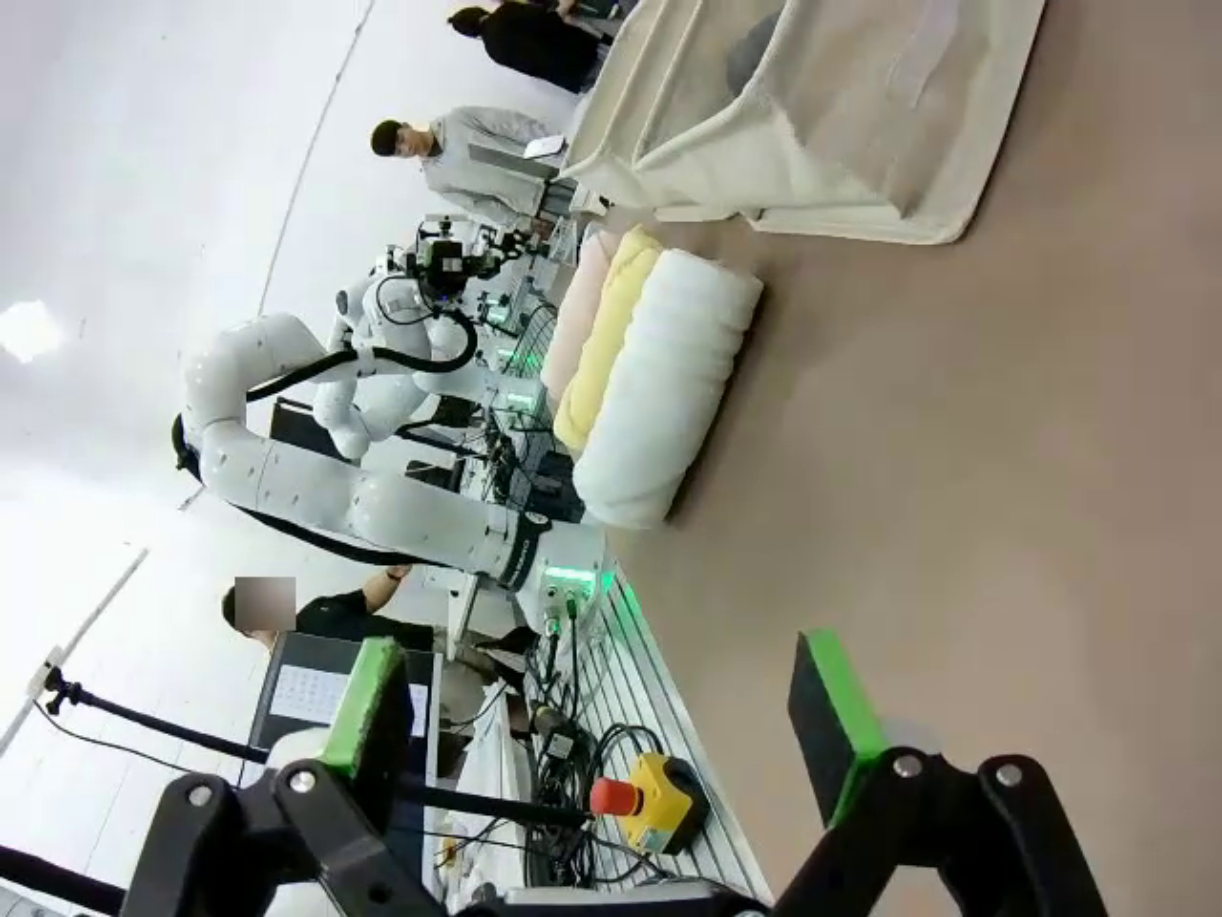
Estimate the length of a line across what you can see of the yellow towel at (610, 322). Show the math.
Real size ≈ 21.4 cm
Opposite edges: (564, 441), (645, 233)
Size in pixels = √((645 − 564)² + (441 − 233)²) = 223 px
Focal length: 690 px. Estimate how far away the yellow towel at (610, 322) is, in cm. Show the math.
Distance = focal length × real size / size in pixels = 690 × 21.4 / 223 = 66.2 cm
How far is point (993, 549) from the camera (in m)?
0.245
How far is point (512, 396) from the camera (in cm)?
212.9
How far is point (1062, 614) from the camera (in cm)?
20.5
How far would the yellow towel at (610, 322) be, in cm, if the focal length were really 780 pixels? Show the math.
Distance = focal length × real size / size in pixels = 780 × 21.4 / 223 = 74.9 cm
